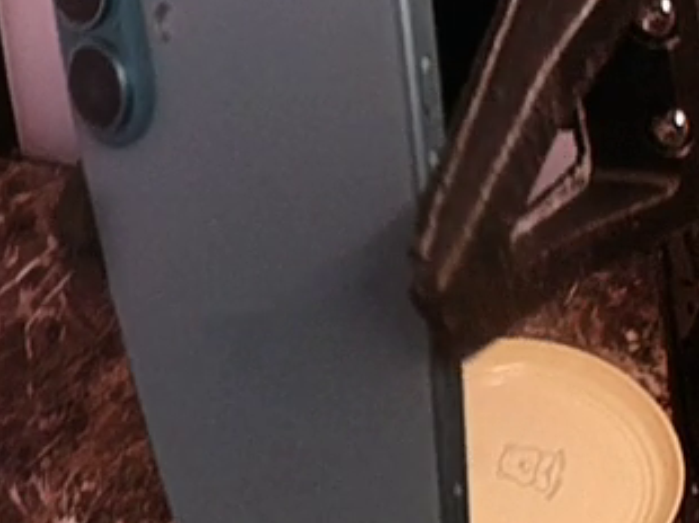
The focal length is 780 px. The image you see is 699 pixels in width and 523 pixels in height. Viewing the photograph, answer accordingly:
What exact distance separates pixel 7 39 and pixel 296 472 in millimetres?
820

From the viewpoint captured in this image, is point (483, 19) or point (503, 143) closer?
point (503, 143)

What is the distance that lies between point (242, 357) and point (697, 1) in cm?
9.5

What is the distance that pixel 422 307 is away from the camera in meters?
0.094

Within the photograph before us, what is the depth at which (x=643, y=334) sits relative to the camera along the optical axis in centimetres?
59.4

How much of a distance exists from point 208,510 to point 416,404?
6.2 cm

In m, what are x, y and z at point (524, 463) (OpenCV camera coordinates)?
(0.113, 0.131, 0.482)

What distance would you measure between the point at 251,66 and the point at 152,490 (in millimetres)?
416

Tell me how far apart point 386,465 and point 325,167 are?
0.046 m

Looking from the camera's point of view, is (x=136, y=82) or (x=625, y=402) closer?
(x=136, y=82)

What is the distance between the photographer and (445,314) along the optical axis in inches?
3.66

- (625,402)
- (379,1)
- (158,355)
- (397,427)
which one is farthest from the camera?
(625,402)

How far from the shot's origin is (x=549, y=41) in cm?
9.8

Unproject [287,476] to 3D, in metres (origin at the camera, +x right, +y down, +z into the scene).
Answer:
(-0.010, 0.037, 0.129)

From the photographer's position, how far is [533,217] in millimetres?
108

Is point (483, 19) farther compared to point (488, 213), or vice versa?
point (483, 19)

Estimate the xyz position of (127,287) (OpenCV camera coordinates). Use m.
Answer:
(-0.039, 0.005, 0.133)

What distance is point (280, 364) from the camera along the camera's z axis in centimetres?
11.9

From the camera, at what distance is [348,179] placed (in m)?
0.100

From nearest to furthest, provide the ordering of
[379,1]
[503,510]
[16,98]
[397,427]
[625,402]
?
[379,1]
[397,427]
[503,510]
[625,402]
[16,98]

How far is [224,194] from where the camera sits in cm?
11.3

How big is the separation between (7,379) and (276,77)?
507 millimetres

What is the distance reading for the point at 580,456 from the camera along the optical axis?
0.485 m
